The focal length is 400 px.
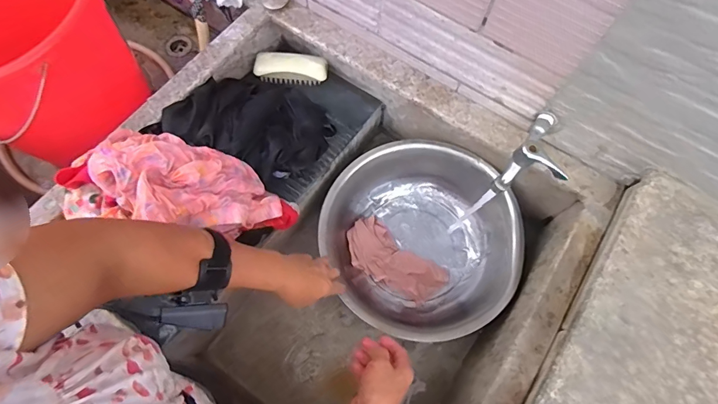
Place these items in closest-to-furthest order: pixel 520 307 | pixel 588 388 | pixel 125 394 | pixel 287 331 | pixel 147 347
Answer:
pixel 125 394, pixel 147 347, pixel 588 388, pixel 520 307, pixel 287 331

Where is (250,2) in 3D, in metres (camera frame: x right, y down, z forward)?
(-0.188, -0.345, 0.693)

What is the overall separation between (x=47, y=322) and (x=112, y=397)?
6.5 centimetres

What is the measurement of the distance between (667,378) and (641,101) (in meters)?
0.31

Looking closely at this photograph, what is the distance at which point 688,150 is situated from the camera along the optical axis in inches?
18.89

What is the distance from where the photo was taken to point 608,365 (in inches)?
17.68

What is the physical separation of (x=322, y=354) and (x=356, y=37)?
1.784ft

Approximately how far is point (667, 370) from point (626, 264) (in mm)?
120

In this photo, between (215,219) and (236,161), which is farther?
(236,161)

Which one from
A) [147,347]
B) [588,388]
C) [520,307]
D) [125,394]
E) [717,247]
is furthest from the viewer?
[520,307]

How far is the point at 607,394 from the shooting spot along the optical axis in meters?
0.44

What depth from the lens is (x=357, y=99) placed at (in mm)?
754

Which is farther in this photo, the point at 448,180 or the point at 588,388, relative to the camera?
the point at 448,180

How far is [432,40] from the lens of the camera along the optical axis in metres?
0.58

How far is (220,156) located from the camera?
21.68 inches

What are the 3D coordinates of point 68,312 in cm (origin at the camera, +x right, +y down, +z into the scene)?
(-21.0, 8.0, 28.9)

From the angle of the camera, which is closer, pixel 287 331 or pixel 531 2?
pixel 531 2

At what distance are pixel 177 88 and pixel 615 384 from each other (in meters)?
0.70

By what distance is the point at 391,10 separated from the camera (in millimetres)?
577

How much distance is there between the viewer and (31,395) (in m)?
0.21

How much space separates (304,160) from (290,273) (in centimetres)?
22.1

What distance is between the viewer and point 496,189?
572mm

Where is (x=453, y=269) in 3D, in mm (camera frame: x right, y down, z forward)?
(175, 125, 739)
